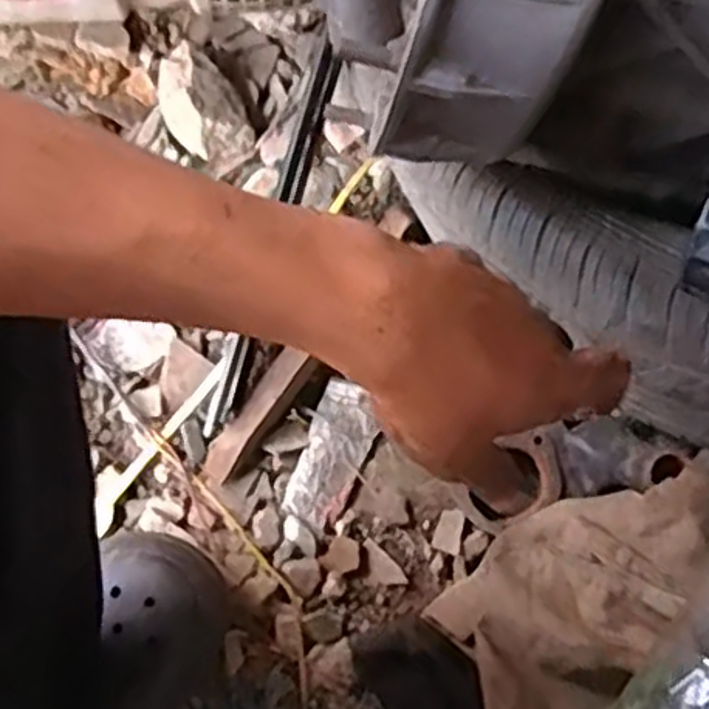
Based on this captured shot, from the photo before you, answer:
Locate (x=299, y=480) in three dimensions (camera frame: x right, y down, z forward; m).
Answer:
(-0.038, 0.088, 0.651)

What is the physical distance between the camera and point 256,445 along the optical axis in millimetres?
658

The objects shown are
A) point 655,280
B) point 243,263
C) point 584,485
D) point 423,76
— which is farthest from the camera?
point 584,485

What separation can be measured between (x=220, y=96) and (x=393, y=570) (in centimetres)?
38.2

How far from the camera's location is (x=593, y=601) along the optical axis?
56.5 cm

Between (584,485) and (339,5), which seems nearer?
(339,5)

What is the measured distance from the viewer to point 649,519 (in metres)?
0.530

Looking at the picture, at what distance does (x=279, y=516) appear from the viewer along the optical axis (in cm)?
64.6

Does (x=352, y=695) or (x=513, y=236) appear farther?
(x=352, y=695)

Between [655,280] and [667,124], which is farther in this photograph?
[655,280]

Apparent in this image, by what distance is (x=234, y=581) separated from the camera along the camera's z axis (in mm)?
642

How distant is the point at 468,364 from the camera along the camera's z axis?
287 mm

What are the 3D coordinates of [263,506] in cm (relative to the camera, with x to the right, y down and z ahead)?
(-6.3, 10.5, 65.0)

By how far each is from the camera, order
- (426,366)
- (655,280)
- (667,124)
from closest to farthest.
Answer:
(426,366)
(667,124)
(655,280)

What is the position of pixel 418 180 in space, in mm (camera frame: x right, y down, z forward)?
(42, -114, 576)

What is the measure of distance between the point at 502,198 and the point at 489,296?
244mm

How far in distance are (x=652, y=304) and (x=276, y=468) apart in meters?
0.291

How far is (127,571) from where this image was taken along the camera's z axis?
1.920 ft

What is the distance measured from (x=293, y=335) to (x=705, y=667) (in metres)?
0.234

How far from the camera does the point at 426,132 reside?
42.2cm

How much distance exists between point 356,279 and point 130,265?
0.065 m

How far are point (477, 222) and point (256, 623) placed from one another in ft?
1.010

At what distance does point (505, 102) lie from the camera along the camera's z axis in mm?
387
